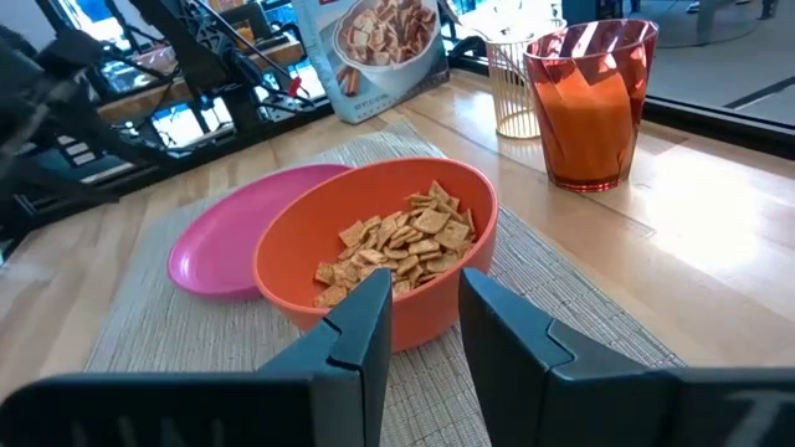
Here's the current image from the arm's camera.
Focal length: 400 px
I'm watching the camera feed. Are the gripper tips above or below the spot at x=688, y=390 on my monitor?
above
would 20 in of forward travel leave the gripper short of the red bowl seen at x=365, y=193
no
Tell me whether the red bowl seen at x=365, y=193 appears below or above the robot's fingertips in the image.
above
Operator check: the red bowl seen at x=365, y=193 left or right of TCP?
left
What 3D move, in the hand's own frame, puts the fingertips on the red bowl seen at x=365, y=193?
left by 1.3 in, down by 1.3 in, forward by 8.1 in
